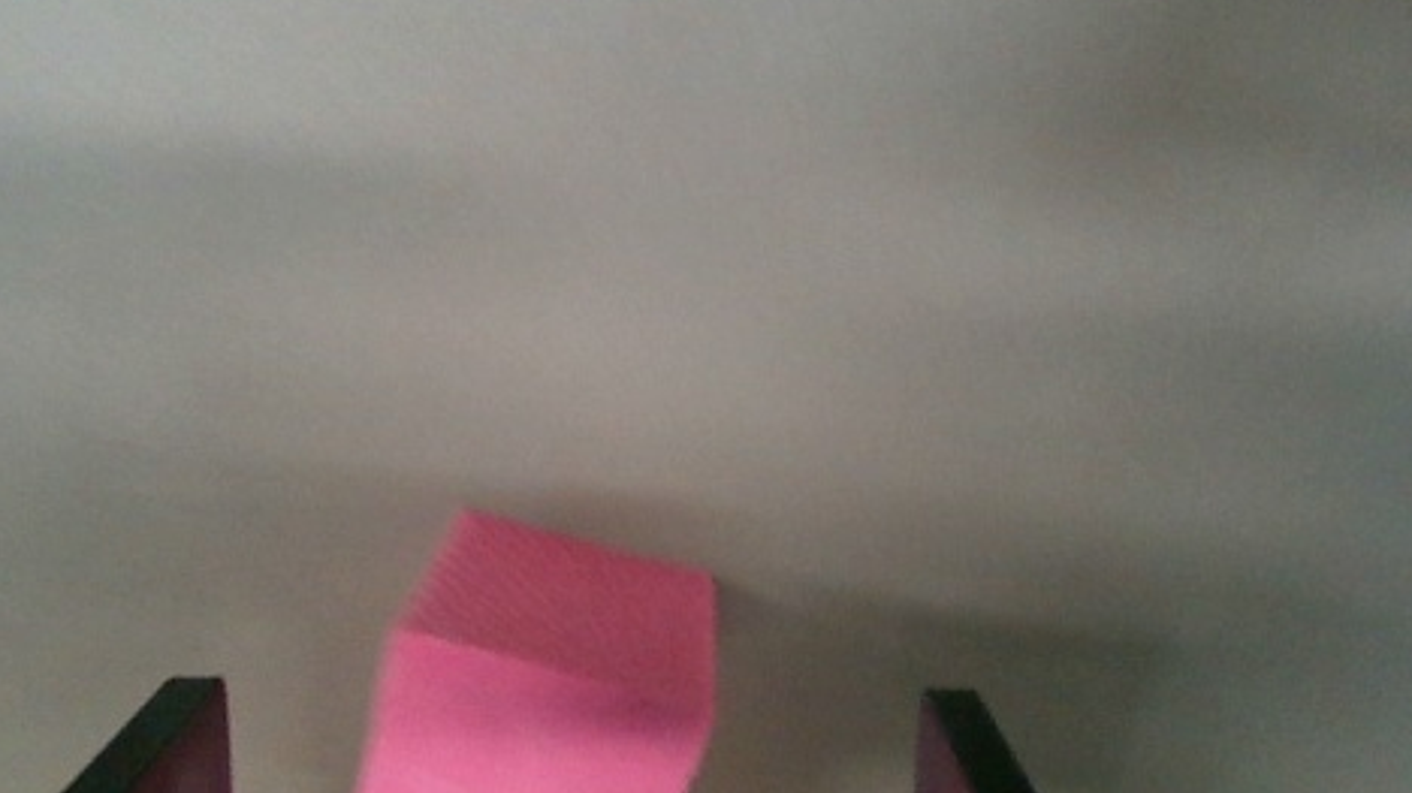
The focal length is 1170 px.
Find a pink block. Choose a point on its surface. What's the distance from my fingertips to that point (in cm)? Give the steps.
Where the fingertips would meet: at (575, 747), depth ≈ 16.4 cm
Pink block: at (541, 722), depth ≈ 21.1 cm
Ahead = object depth - fingertip depth = 21.1 - 16.4 = 4.7 cm
Right of the fingertips ≈ -0.9 cm
Down from the fingertips ≈ 1.3 cm
Total distance = sqrt(ahead^2 + right^2 + down^2) = sqrt(4.7^2 + (-0.9)^2 + 1.3^2) = 5.0 cm
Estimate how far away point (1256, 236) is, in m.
0.246
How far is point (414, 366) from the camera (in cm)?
26.1
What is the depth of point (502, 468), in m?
0.264
